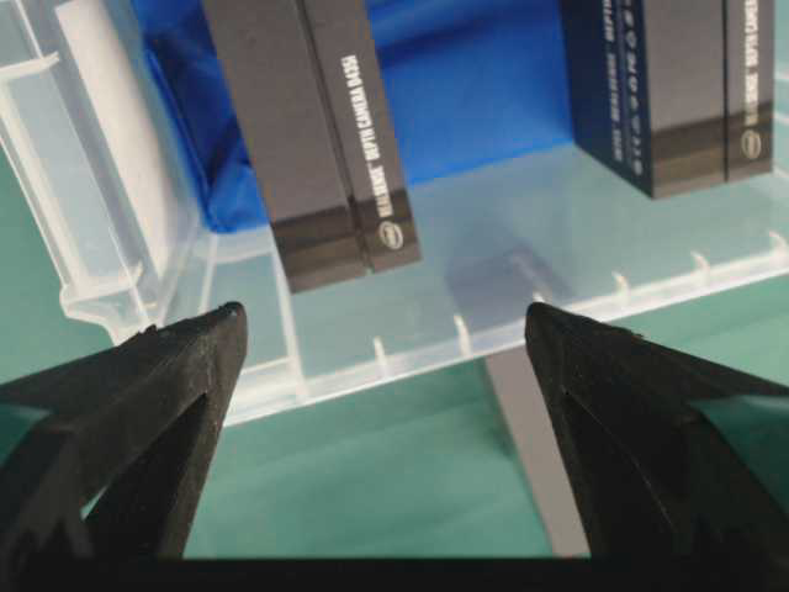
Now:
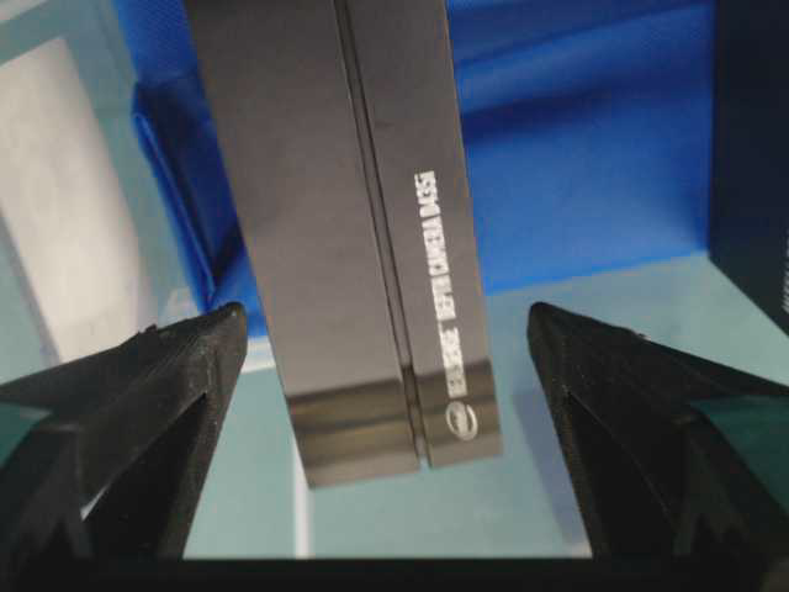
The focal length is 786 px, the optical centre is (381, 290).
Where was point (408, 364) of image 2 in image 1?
[351, 195]
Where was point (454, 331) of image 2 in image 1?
[379, 168]
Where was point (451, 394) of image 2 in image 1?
[382, 214]
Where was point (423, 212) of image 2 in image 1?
[350, 84]
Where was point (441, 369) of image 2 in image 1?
[373, 196]
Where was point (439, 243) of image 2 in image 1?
[363, 105]
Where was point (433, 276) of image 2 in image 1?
[361, 129]
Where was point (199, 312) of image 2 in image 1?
[199, 206]
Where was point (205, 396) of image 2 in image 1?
on the gripper
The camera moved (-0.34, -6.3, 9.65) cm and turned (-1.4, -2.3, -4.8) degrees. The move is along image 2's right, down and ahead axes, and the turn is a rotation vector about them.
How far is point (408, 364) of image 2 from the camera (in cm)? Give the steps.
In image 1: (351, 195)
Lens distortion: small
Without the rotation = (351, 195) rotated by (1.4, 2.3, 4.8) degrees = (391, 175)
Parallax in y = 175 - 364 = -189 px
Pixels from centre = 175 - 290 = -115 px
Depth = (focal length × move down - pixels from centre × move ahead) / parallax = (786 × (-6.3) - (-115) × 9.65) / (-189) = (-4951.8 - (-1109.75)) / (-189) = -3842.05 / (-189) = 20.3 cm
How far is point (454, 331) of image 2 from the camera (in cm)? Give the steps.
In image 1: (379, 168)
Lens distortion: small
Without the rotation = (379, 168) rotated by (1.4, 2.3, 4.8) degrees = (422, 150)
Parallax in y = 150 - 331 = -181 px
Pixels from centre = 150 - 290 = -140 px
Depth = (focal length × move down - pixels from centre × move ahead) / parallax = (786 × (-6.3) - (-140) × 9.65) / (-181) = (-4951.8 - (-1351)) / (-181) = -3600.8 / (-181) = 19.9 cm
